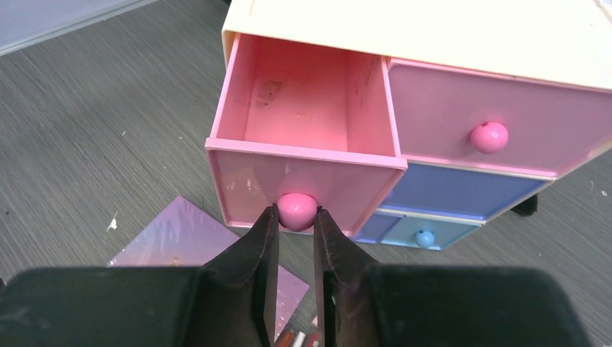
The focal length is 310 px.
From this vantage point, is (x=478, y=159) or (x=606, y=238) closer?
(x=478, y=159)

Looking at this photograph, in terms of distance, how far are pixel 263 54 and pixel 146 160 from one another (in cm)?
22.9

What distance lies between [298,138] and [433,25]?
0.310 ft

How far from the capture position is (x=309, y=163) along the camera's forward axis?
117 millimetres

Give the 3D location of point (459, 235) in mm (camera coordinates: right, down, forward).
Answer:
(166, 61, 328)

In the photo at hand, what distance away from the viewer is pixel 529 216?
0.394 meters

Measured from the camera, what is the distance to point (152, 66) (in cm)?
44.9

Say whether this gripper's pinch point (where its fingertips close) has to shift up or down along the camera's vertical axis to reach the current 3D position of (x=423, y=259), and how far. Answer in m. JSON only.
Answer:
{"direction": "down", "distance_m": 0.074}

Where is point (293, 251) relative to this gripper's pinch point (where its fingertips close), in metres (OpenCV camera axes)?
(-0.006, 0.062, 0.186)

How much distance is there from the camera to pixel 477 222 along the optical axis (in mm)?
286

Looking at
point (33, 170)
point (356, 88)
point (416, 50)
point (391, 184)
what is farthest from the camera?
point (33, 170)

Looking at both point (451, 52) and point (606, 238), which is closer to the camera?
point (451, 52)

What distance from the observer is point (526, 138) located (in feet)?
0.612

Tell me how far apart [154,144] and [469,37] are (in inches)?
13.79

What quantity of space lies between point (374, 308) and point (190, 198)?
34.6 cm

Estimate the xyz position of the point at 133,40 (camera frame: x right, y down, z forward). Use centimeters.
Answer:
(-25.8, -20.9, 47.2)

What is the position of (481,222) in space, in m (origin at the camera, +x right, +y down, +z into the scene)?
(0.166, 0.041, 0.286)

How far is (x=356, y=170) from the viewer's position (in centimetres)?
11.8

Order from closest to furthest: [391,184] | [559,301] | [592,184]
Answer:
[559,301], [391,184], [592,184]

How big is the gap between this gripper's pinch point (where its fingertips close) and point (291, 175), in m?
0.031

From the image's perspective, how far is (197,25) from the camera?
0.504 m

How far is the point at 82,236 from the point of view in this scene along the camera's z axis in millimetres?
318

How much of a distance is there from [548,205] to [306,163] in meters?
0.435

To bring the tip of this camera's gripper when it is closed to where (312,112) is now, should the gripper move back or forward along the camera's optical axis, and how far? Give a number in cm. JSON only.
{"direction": "forward", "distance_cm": 4.9}

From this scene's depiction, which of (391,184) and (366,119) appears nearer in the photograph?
(391,184)

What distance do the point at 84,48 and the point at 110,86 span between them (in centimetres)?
9.2

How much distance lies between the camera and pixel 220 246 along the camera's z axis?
0.320 meters
